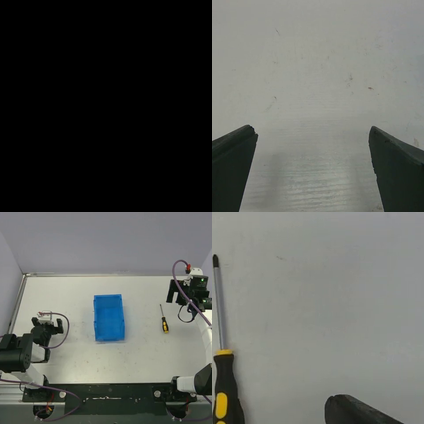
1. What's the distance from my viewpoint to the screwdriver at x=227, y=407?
13.4 inches.
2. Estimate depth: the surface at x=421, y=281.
16.7 inches.
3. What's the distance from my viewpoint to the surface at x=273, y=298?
15.4 inches.
